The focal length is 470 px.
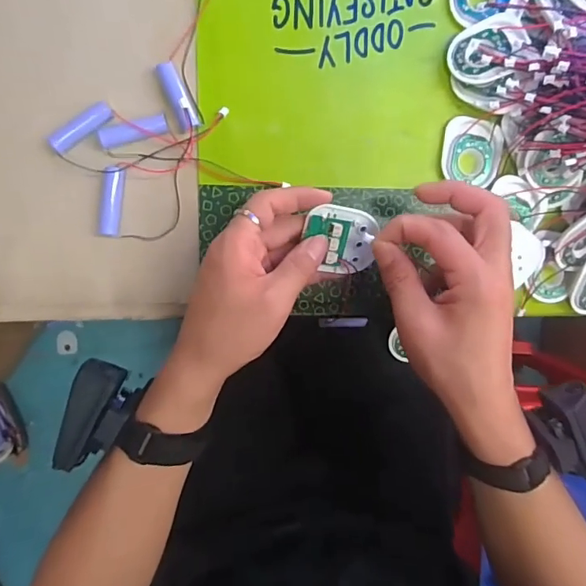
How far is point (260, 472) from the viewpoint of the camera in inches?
18.14

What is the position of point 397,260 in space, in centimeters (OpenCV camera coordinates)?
(7.0, -2.2, 31.3)

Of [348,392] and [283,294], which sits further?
[348,392]

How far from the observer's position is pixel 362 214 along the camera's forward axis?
33.4 centimetres

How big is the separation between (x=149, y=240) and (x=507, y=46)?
0.307 metres

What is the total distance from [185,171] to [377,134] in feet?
0.507

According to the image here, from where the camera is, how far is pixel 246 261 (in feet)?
0.991

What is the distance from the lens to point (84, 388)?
12.13 inches

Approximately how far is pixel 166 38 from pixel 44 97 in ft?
0.327

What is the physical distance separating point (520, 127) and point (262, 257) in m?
0.235

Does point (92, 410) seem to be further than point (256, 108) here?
No

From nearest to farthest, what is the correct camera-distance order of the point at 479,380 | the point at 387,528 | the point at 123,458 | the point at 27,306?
the point at 479,380, the point at 123,458, the point at 27,306, the point at 387,528

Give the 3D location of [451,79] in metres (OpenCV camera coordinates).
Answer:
(0.126, -0.170, 0.372)

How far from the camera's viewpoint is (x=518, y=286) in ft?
1.281

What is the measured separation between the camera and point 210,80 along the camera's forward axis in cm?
35.5

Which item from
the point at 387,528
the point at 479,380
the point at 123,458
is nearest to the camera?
the point at 479,380

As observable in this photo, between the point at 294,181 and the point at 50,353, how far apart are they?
929 millimetres

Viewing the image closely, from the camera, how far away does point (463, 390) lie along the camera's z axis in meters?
0.290

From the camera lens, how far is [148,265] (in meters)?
0.364

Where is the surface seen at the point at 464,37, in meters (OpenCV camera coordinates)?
(0.133, -0.199, 0.365)

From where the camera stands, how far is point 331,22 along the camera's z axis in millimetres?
361

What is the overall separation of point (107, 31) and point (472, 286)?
318 millimetres

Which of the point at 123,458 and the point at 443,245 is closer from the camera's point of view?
the point at 443,245
